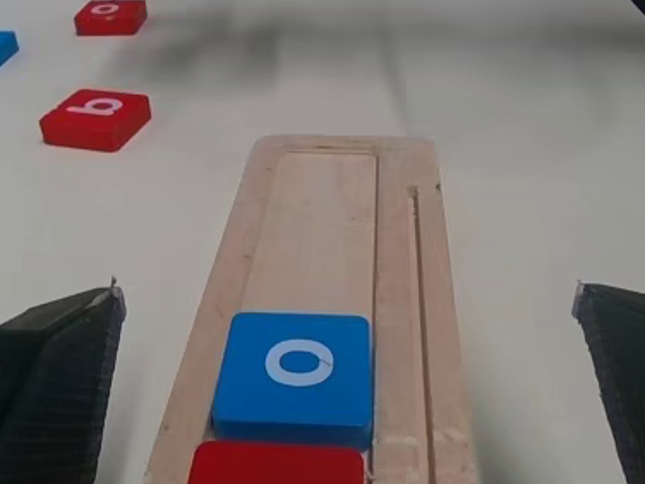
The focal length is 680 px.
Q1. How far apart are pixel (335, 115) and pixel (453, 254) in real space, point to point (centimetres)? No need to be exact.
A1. 9 cm

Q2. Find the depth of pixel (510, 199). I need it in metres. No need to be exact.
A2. 0.21 m

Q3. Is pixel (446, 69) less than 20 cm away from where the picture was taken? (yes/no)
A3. no

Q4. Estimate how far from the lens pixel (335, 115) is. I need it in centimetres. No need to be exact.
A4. 26 cm

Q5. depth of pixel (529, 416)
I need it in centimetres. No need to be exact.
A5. 14 cm

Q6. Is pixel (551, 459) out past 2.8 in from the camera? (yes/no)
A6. yes

